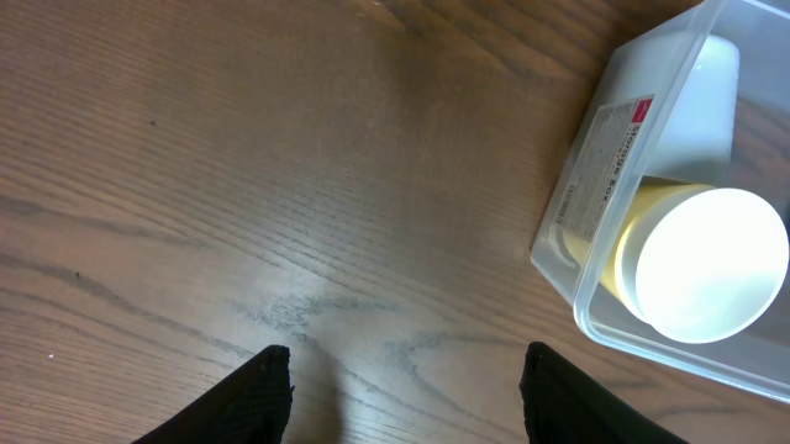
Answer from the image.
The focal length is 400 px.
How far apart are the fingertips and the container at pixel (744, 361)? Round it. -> 24 centimeters
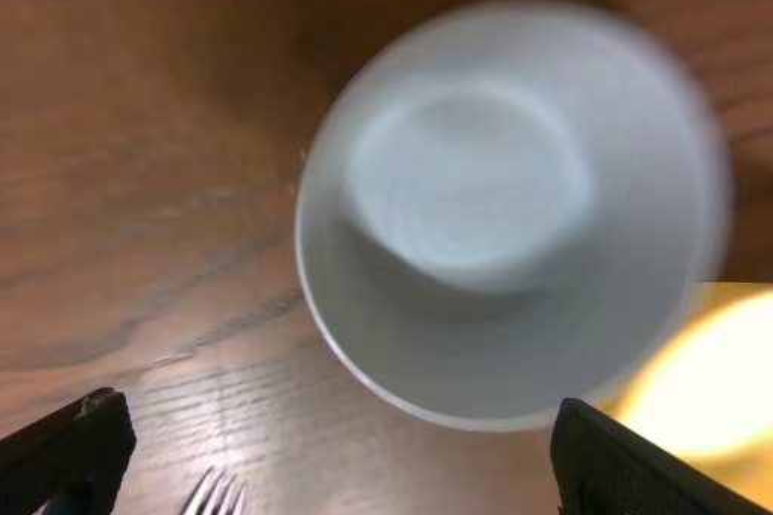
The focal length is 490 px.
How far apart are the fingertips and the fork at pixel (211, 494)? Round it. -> 13 centimeters
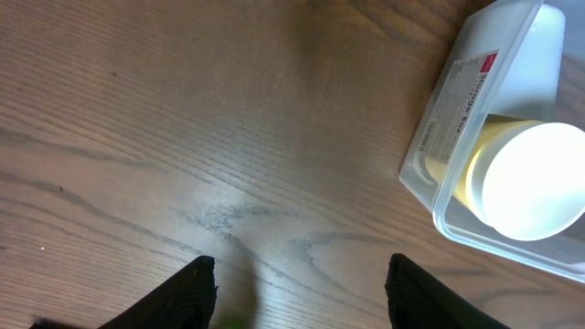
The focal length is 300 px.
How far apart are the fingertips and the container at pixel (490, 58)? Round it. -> 19 centimeters
